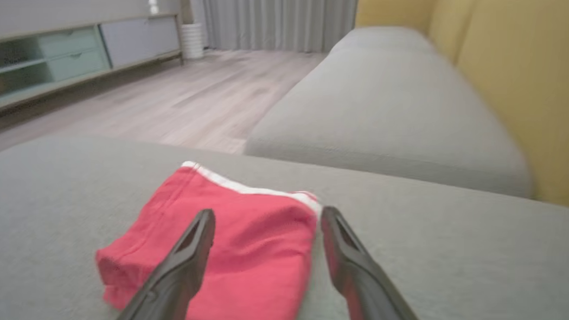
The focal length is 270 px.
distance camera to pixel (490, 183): 1.5 feet
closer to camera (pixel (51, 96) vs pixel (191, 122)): Pixel (191, 122)
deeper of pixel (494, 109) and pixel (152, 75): Pixel (152, 75)
